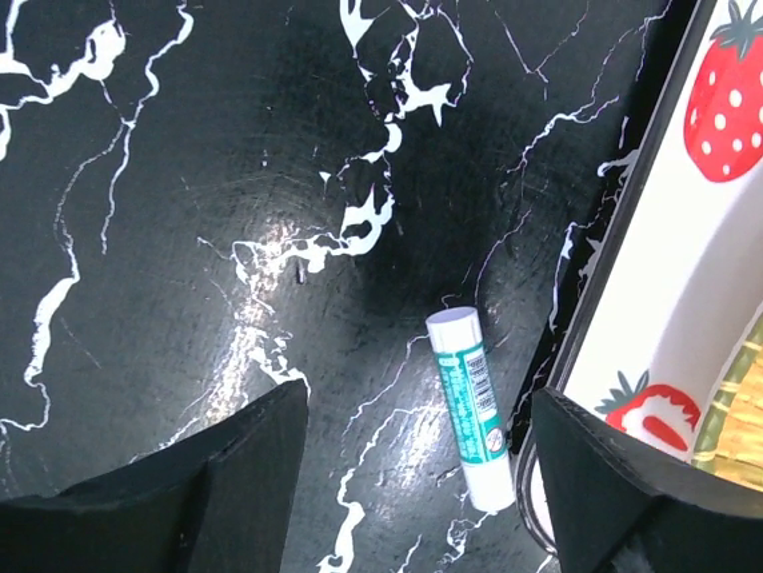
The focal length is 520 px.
required jaw opening for the white green-labelled glue stick (mm)	17
length of the white green-labelled glue stick (mm)	84
the white green-labelled glue stick z distance from camera (mm)	191
